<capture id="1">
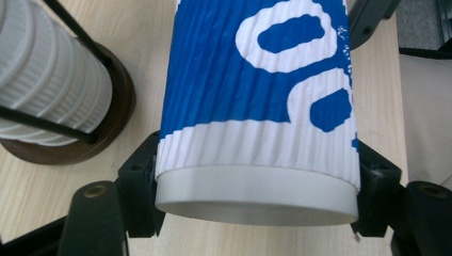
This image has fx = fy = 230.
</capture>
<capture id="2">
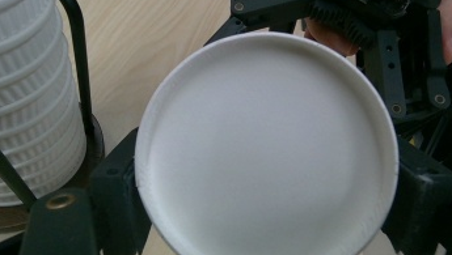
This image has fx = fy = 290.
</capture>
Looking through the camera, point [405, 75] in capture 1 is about 11.1 inches away.
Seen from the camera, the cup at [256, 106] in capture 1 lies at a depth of 2.1 inches.
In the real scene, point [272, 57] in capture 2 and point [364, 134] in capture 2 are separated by 1.3 inches, point to point.
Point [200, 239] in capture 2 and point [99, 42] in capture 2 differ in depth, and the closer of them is point [200, 239] in capture 2.
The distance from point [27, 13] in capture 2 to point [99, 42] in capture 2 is 8.1 inches.
